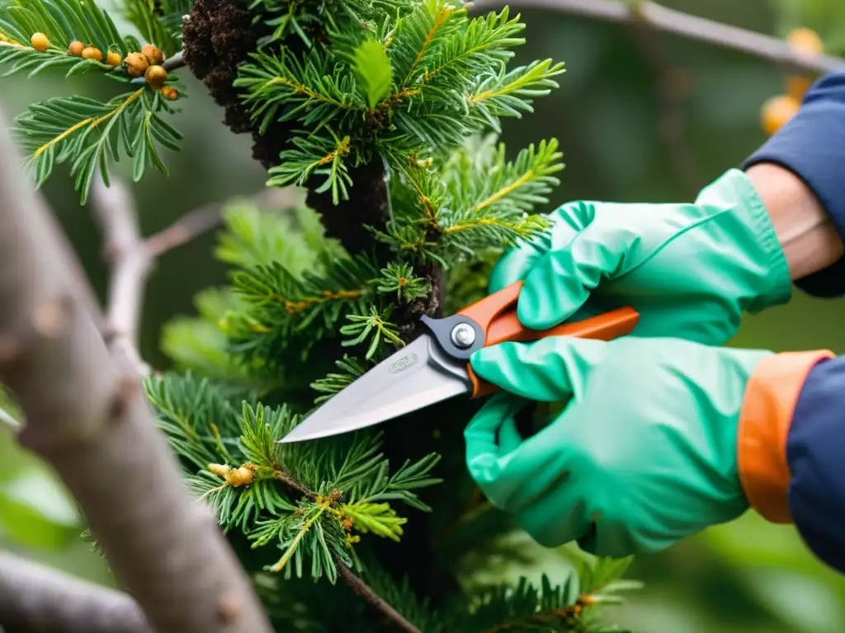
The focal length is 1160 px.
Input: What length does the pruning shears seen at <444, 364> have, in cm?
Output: Estimated 17.9 cm.
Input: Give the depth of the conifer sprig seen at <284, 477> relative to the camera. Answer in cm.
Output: 54.2 cm, roughly.
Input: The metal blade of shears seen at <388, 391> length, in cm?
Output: Maybe 9.4 cm.
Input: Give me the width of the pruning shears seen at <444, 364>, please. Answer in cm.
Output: Looks like 4.1 cm.
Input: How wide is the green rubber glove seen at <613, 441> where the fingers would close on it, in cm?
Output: Close to 9.8 cm.
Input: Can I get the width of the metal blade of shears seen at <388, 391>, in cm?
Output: Just about 2.6 cm.
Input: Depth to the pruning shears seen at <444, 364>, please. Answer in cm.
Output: It's about 55.1 cm away.
